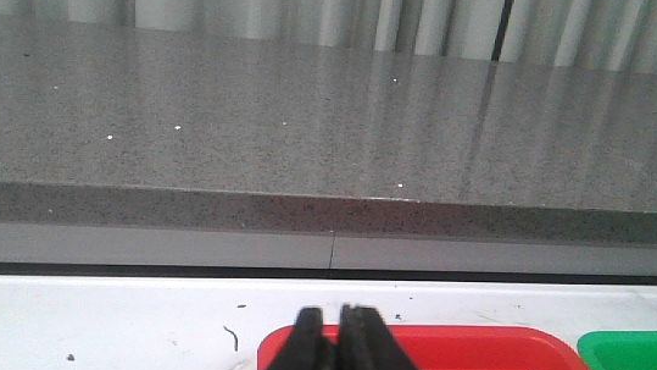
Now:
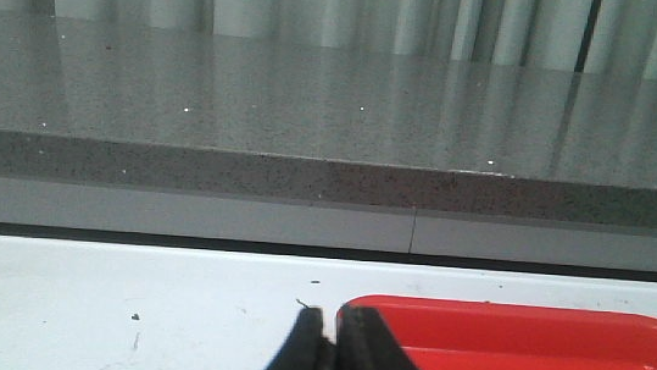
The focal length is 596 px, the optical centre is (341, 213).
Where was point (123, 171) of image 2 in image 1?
[50, 211]
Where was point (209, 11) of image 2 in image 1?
[130, 4]
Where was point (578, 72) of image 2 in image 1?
[494, 61]
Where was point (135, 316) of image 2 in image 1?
[71, 357]
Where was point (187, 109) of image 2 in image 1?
[110, 136]
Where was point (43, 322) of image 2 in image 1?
out of view
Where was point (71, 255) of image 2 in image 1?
[3, 293]
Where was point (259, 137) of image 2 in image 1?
[182, 168]
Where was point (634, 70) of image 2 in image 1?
[545, 59]
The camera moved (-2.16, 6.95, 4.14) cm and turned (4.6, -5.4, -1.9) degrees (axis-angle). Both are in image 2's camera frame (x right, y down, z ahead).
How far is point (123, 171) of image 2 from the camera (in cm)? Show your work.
Match in image 1: (50, 211)
Lens distortion: small
Without the rotation = (50, 211) rotated by (-4.6, 5.4, 1.9) degrees = (116, 250)
Disparity in y = 250 − 171 = 79 px
Pixels from centre = 250 − 213 = 37 px
Depth = (focal length × move down − pixels from centre × move ahead) ÷ disparity = (596 × 6.95 − 37 × 4.14) ÷ 79 = (4142.2 − 153.18) ÷ 79 = 3989.02 ÷ 79 = 50.5 cm
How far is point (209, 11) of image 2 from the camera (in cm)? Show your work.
Match in image 1: (130, 4)
Lens distortion: small
Without the rotation = (130, 4) rotated by (-4.6, 5.4, 1.9) degrees = (201, 56)
Disparity in y = 56 − 11 = 45 px
Pixels from centre = 56 − 213 = -157 px
Depth = (focal length × move down − pixels from centre × move ahead) ÷ disparity = (596 × 6.95 − (-157) × 4.14) ÷ 45 = (4142.2 − (-649.98)) ÷ 45 = 4792.18 ÷ 45 = 106.5 cm
